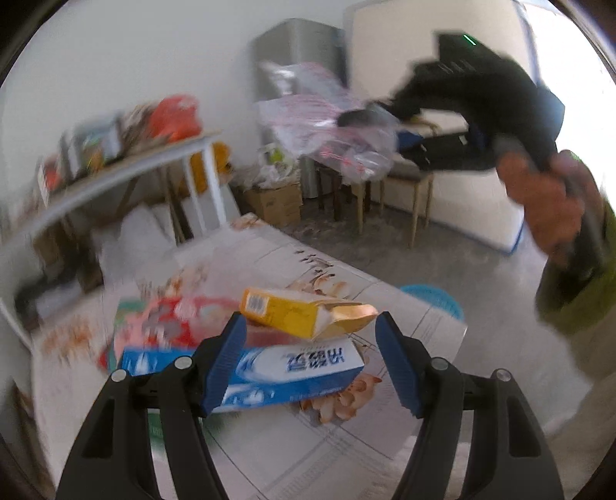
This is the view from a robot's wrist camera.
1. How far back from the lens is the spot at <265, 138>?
202.9 centimetres
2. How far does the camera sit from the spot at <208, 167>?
72.9 centimetres
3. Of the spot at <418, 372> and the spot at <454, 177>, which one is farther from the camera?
the spot at <454, 177>
